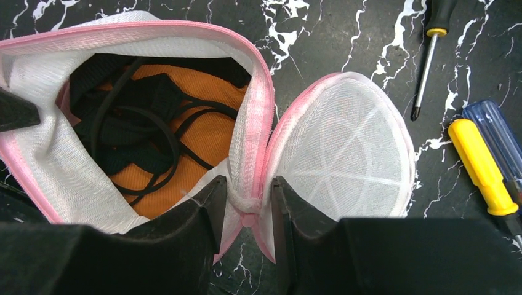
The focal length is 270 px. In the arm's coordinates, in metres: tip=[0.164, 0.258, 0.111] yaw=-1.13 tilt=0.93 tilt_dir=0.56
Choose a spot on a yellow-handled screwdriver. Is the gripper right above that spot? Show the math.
Yellow-handled screwdriver: pixel (483, 167)
Going straight down, the gripper lands at: (247, 181)
Error right in the picture ≈ 0.175 m
Error up in the picture ≈ 0.006 m
Picture right, in the arm's axes = (cos(yaw), sin(yaw)) = (cos(-1.13), sin(-1.13)) = (0.427, -0.904)
Picture up, in the arm's axes = (-sin(yaw), cos(yaw)) = (0.904, 0.427)
Move = error right × picture right + error up × picture up = 0.175 × (0.427, -0.904) + 0.006 × (0.904, 0.427) = (0.080, -0.156) m
Target = tip + move = (0.164, 0.258) + (0.080, -0.156) = (0.244, 0.102) m
Length of the move = √(0.080² + (-0.156)²) = 0.175 m
Lined up (within 0.02 m)? 0.175 ≥ 0.02, so no
